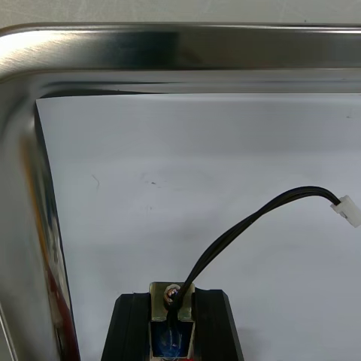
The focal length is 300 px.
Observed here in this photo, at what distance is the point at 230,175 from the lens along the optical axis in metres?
0.126

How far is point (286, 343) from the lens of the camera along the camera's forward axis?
175mm

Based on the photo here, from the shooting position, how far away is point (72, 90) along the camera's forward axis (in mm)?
100

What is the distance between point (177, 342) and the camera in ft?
0.326

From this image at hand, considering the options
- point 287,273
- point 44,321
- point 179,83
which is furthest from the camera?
point 287,273

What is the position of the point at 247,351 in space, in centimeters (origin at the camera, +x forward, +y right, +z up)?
(17.3, 3.8, -9.7)

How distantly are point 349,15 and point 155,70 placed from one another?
8.4cm

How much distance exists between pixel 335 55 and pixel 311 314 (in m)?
0.141

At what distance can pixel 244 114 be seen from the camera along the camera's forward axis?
0.116 meters

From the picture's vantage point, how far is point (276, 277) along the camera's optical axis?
0.152 metres

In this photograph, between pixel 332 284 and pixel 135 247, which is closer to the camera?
pixel 135 247

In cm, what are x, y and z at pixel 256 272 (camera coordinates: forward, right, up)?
(14.9, 3.7, -4.5)

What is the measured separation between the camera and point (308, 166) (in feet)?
0.424

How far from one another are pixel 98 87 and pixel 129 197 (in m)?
0.046

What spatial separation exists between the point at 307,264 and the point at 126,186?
3.91 inches

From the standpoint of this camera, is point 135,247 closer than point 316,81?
No

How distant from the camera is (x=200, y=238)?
0.136 meters

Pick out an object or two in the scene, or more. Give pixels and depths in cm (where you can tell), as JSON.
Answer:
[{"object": "white connector", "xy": [348, 210], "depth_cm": 14.2}, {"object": "black lead", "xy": [247, 225]}]
